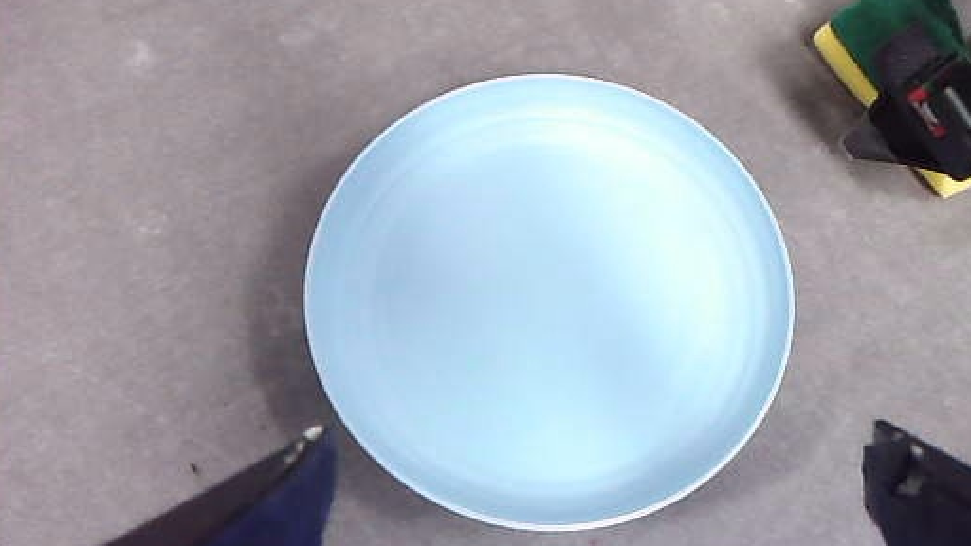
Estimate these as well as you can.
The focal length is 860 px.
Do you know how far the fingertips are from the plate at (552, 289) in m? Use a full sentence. Measured from the fingertips, the plate is 0.245m away.
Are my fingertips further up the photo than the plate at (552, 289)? No.
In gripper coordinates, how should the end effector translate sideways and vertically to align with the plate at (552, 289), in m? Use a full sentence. To center the plate at (552, 289) on the tool axis, the gripper moves 0.022m left and 0.064m down.
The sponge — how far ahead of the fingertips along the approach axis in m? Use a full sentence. The along-axis distance from the fingertips to the sponge works out to 0.316m.
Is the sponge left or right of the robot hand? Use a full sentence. The sponge is positioned to the gripper's right.
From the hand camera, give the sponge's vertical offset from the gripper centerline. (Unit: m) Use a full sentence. According to the wrist camera, the sponge sits relative to the claw's center line at 0.034m up.
